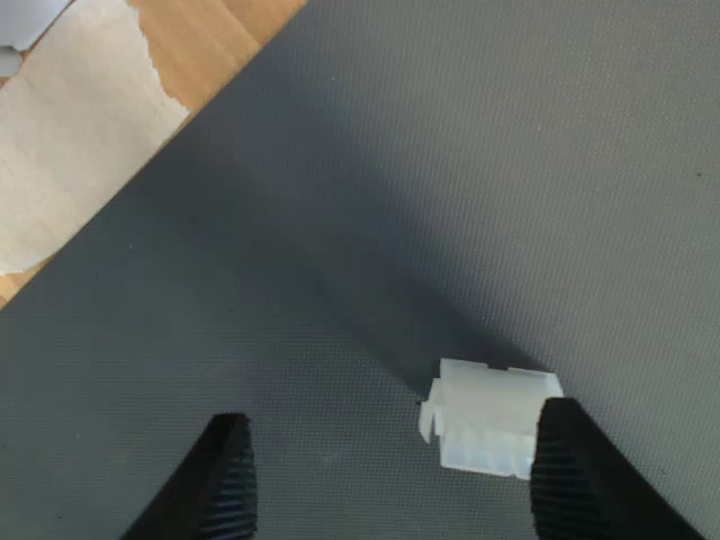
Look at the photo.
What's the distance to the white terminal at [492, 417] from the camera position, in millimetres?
127 mm
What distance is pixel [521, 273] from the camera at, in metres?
0.138 m
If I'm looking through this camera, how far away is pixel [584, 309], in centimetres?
13.9 cm
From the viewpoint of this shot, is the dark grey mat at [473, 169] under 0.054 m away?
nope
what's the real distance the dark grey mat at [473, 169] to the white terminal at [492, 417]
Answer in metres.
0.048 m
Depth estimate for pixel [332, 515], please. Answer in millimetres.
161 mm
